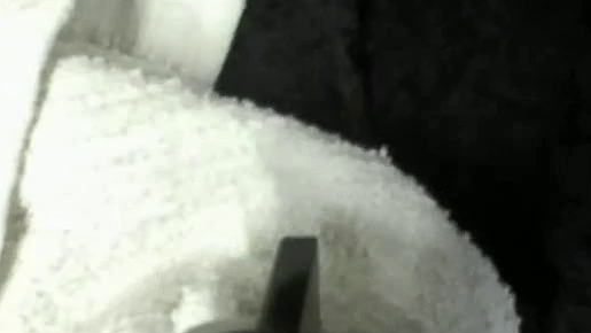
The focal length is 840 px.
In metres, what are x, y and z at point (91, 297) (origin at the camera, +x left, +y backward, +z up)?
(0.043, -0.184, -0.028)

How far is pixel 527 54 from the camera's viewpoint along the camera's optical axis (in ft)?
0.604

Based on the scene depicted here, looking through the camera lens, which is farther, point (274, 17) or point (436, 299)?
point (274, 17)

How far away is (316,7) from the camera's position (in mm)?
191

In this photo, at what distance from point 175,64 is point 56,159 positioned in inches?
1.43

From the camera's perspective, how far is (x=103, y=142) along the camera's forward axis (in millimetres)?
177

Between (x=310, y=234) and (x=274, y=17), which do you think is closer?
(x=310, y=234)

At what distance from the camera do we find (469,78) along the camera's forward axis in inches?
7.41

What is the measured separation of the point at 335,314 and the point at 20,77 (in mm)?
80

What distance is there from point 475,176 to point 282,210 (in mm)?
54

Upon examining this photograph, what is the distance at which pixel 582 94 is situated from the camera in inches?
7.26

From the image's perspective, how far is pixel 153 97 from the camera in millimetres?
177

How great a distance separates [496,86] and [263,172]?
0.059m

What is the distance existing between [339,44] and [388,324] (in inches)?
2.76

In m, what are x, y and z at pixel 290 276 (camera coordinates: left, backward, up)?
(0.001, -0.141, -0.018)

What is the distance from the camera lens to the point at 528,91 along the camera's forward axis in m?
0.186

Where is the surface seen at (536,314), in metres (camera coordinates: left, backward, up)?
(-0.059, -0.203, -0.036)

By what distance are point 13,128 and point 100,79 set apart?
0.020 metres

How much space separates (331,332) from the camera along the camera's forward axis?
0.152 m

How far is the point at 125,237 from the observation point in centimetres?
18.0
